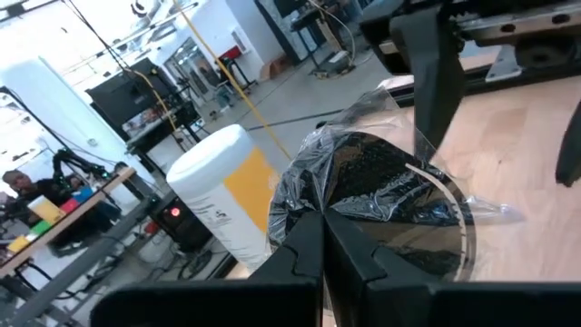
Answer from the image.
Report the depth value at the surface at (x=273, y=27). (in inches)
Maybe 237.9 inches.
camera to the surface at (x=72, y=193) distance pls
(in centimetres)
Roughly 244.7 centimetres.
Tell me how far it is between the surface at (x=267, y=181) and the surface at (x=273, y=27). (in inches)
Roughly 252.0 inches in a straight line.
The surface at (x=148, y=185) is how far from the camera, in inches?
105.5 inches or so.
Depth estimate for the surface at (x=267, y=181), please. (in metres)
0.339 metres or so.
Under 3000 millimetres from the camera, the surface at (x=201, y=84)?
No
